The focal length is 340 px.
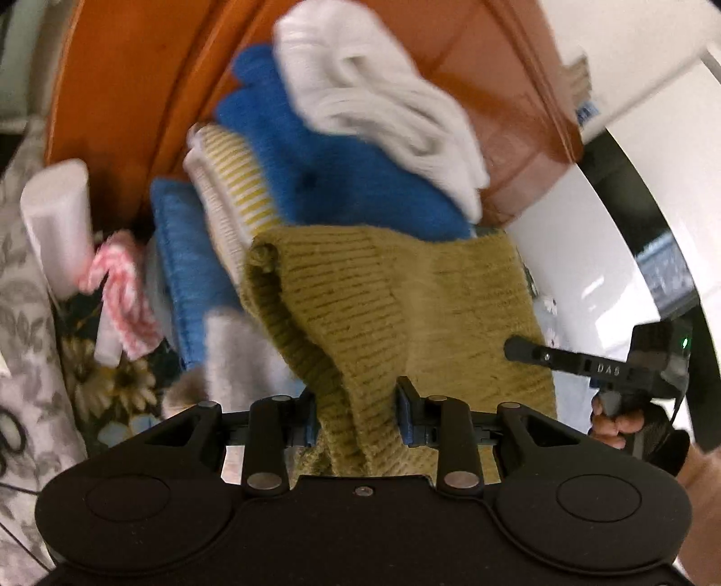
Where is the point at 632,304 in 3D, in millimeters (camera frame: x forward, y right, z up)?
(1445, 1488, -21)

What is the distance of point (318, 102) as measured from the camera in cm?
17.3

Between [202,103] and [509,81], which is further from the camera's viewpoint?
[509,81]

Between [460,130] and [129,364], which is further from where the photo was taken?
[129,364]

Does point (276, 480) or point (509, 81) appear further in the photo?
point (509, 81)

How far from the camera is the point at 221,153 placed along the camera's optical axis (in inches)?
10.11

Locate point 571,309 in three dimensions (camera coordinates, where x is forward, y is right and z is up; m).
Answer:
(1.673, 1.176, -0.050)

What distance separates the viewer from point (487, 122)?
58.1 centimetres

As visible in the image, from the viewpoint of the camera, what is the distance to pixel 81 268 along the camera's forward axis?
0.263 m

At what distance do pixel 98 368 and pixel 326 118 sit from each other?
1.125ft

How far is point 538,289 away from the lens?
1744 millimetres

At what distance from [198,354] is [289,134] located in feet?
0.633

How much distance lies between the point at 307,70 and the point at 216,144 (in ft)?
0.409

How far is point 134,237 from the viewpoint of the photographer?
13.65 inches

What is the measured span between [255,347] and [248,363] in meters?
0.011

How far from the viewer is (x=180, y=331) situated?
0.260 m

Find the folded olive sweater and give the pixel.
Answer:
[397, 307]

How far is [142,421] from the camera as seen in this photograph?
0.291m
